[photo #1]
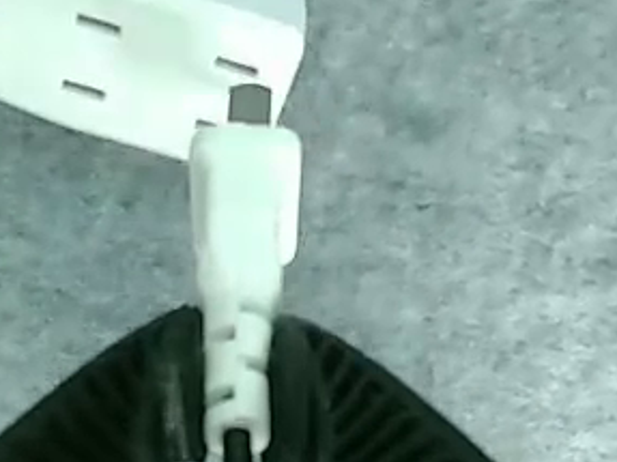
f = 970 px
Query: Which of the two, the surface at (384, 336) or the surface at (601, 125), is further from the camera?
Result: The surface at (384, 336)
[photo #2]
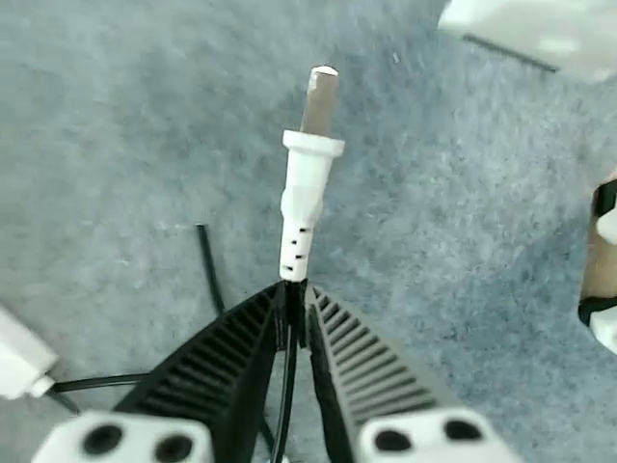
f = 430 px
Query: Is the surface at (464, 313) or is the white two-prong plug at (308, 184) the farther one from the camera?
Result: The surface at (464, 313)
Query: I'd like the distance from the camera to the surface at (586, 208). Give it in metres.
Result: 0.18 metres
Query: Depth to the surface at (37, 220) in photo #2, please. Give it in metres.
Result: 0.24 metres
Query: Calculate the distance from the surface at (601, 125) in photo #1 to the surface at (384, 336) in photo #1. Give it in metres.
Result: 0.07 metres
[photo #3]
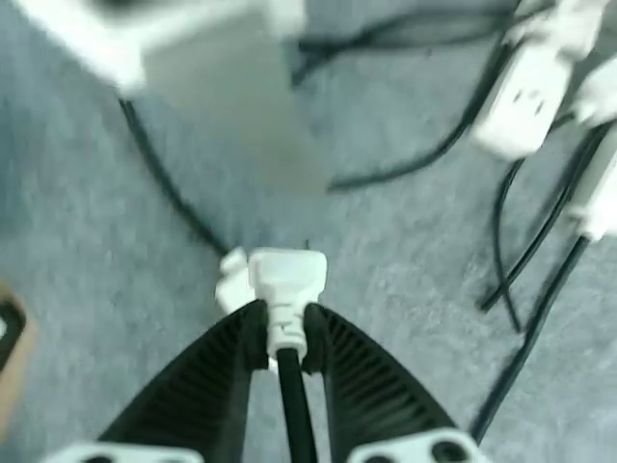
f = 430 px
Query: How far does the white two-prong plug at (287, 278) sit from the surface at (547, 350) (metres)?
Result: 0.16 metres
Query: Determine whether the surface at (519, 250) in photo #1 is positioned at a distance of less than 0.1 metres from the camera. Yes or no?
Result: No
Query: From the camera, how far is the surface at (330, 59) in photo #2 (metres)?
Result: 0.19 metres
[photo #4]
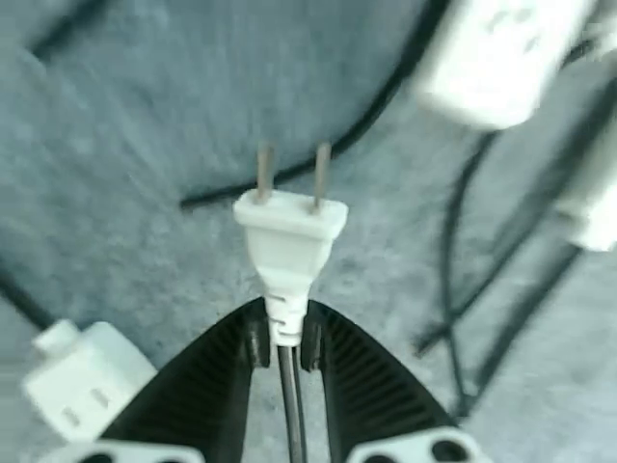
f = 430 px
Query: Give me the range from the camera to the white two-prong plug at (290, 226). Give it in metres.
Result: 0.10 metres
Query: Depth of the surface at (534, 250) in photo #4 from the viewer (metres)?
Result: 0.15 metres
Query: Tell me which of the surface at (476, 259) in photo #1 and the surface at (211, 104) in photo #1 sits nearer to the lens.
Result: The surface at (211, 104) in photo #1
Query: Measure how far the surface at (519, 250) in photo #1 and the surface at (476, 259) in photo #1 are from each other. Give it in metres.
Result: 0.01 metres
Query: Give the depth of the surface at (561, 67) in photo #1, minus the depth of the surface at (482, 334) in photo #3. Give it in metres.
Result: -0.04 metres
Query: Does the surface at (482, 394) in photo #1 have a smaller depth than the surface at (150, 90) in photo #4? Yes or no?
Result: No
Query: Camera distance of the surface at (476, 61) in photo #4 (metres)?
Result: 0.11 metres
